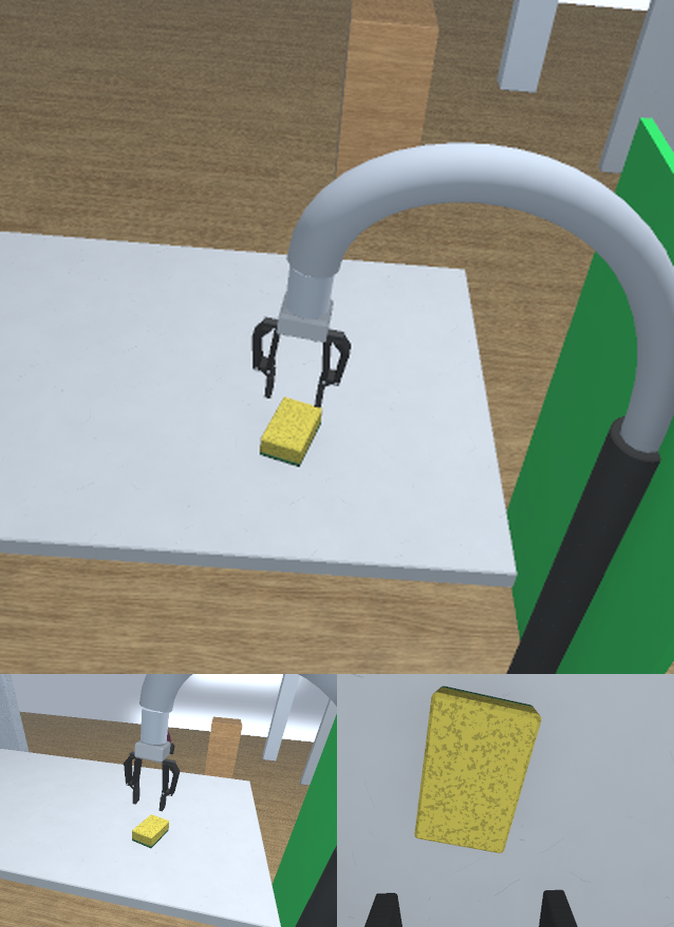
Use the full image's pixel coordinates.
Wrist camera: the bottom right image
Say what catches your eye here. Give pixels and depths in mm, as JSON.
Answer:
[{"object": "sponge", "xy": [473, 768], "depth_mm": 175}]

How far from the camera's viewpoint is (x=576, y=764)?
21.2 cm

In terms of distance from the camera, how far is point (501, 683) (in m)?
0.188

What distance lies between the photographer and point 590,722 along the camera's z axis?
20.1cm

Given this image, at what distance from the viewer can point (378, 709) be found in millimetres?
190

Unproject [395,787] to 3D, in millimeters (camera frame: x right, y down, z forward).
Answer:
(-75, -9, 212)

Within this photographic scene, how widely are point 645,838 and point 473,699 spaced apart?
16.2cm

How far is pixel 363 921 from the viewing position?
26.3 centimetres

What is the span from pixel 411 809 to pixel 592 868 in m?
0.145

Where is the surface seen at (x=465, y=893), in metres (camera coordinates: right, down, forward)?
(-0.033, 0.076, 0.255)

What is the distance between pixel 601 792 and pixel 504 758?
0.084m

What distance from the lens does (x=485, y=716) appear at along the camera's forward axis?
0.163 metres

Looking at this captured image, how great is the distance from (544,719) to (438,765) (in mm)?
73

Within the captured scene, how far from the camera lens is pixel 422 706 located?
0.190 m

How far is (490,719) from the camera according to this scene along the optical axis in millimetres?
164
